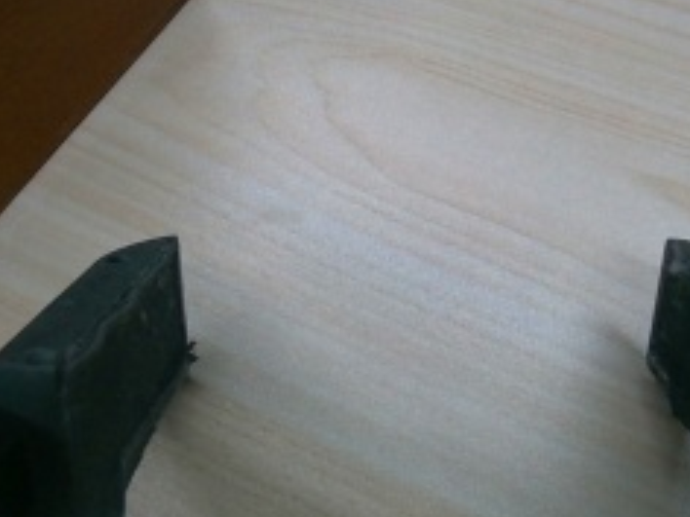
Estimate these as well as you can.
Is the surface at <624, 10> located more distant from the camera compared to the surface at <285, 243>? (Y/N)
Y.
How far off is the surface at <153, 349> from whoever took this picture? [cm] Answer in a sentence.
That's 8.0 centimeters.
Let me know the depth of the surface at <662, 451>. [cm] Tell me briefly.
Approximately 9.6 centimeters.
ok so the surface at <51, 220> and the surface at <621, 419>, which one is further away from the camera in this shot
Answer in a sentence.
The surface at <51, 220> is farther.
